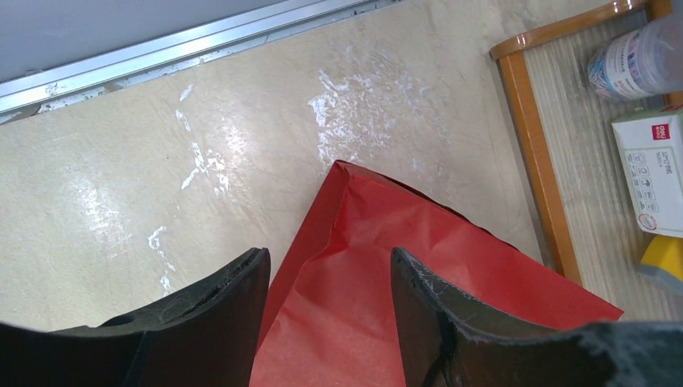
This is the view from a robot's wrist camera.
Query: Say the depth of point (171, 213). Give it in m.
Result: About 0.259 metres from the camera.
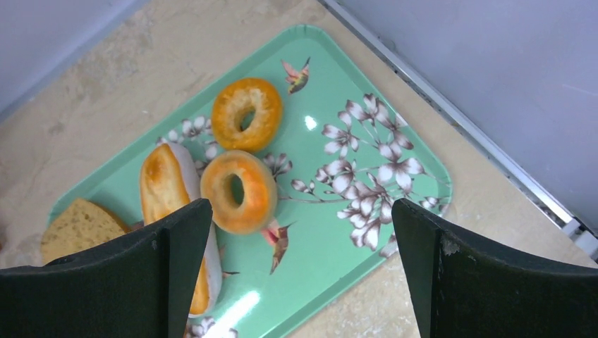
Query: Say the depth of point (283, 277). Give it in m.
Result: About 0.359 metres from the camera.
